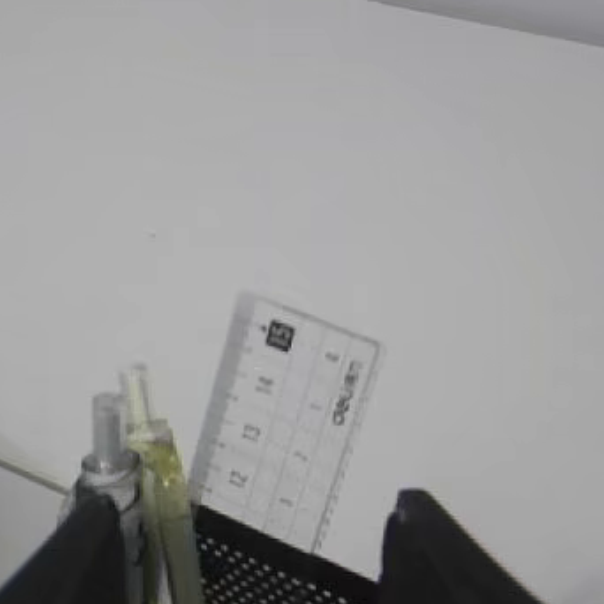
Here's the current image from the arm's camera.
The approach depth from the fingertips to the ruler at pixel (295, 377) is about 4.0 centimeters.
